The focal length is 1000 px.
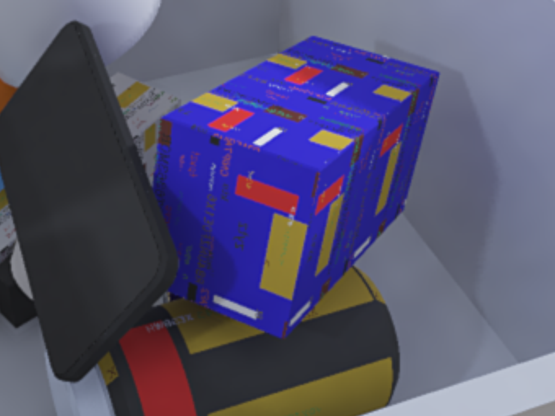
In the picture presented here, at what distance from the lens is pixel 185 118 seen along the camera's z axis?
1.180 ft

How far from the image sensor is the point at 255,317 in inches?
14.62

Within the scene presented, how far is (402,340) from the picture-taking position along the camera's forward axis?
1.612 ft

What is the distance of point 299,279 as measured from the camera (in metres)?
0.36

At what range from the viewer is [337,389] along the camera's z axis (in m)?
0.41

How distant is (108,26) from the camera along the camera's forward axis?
448 millimetres

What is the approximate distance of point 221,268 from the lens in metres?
0.37

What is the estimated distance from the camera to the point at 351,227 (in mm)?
405

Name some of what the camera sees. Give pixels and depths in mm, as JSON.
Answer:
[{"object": "phone", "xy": [80, 204], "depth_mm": 375}, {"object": "jar", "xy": [224, 385], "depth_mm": 386}]
